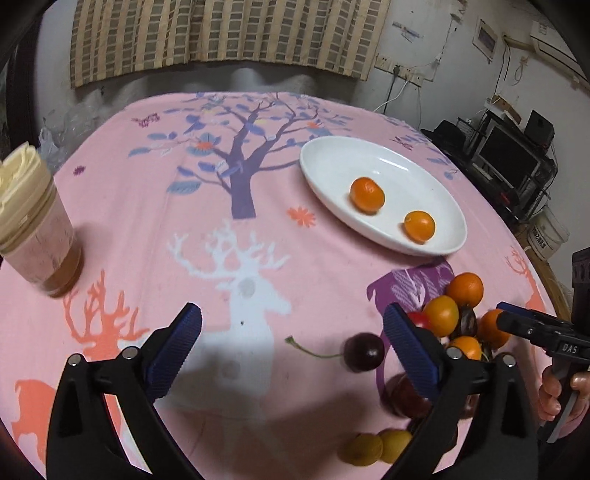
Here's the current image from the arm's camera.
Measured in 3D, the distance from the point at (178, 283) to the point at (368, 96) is 126 cm.
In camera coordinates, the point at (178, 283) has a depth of 17 cm.
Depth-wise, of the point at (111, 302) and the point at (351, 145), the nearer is the point at (111, 302).
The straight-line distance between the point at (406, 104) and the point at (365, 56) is 46 cm.
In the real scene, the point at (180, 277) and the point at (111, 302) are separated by 7 cm, point to point.
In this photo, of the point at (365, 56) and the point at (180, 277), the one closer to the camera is the point at (180, 277).
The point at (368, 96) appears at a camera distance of 98 cm.
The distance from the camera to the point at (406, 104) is 102 cm.
